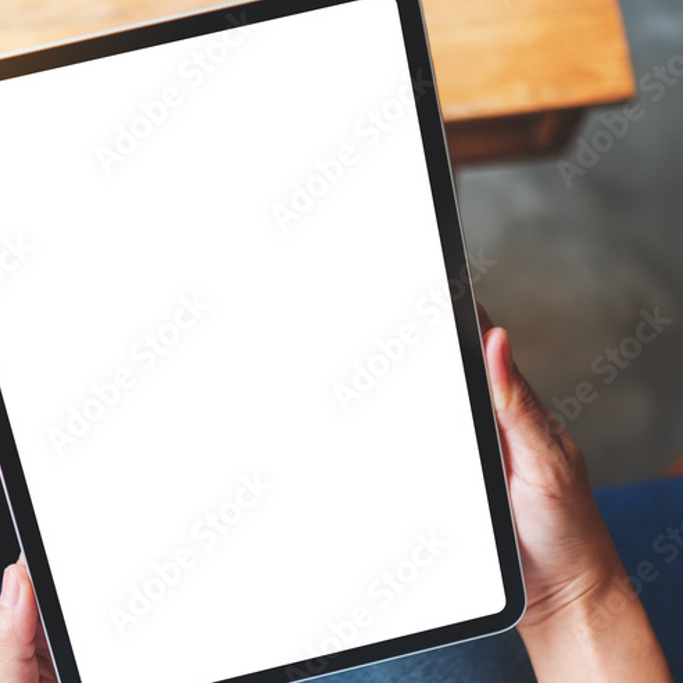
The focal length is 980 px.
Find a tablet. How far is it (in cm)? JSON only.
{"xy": [226, 346], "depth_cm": 38.1}
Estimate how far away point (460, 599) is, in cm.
39.8
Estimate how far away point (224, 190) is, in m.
0.372
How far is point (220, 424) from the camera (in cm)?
38.5
